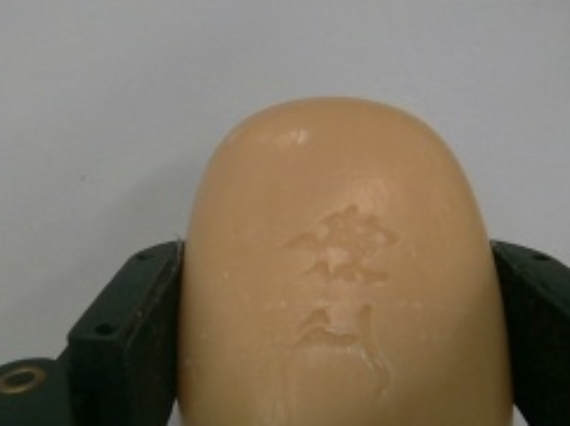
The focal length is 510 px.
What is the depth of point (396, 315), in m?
0.075
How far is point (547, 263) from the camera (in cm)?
8.6
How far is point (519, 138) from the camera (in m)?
0.165
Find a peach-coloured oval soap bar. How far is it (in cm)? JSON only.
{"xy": [346, 386], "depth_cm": 7.1}
